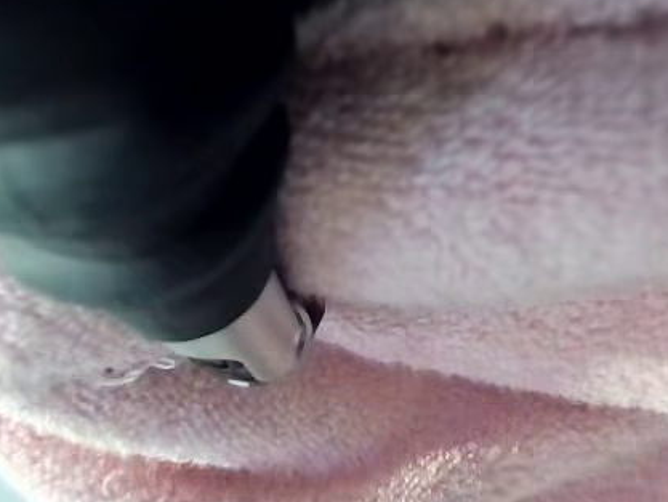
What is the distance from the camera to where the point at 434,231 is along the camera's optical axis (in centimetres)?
8.7

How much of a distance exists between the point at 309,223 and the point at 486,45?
39 millimetres

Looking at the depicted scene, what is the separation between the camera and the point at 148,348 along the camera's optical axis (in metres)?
0.090

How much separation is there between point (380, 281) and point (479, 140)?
3.0 centimetres

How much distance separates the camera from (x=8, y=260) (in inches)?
2.55

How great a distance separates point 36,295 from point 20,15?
2.05 inches

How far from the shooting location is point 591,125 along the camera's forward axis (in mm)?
80

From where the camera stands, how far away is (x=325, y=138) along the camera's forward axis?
0.267 feet

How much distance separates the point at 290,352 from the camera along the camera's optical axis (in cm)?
9.1

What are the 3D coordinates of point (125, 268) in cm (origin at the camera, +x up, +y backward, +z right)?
(-0.2, -6.4, -2.8)

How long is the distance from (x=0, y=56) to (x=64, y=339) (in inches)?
2.38

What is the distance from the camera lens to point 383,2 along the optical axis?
7.5 centimetres

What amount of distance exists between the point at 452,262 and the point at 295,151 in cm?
3.5

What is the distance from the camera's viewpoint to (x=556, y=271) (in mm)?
93

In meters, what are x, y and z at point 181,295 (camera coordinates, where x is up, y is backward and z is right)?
(-0.007, -0.070, -0.022)

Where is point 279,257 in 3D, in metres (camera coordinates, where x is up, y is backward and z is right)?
(-0.001, -0.087, -0.010)

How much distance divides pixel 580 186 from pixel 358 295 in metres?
0.042

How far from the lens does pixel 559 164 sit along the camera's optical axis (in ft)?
0.268
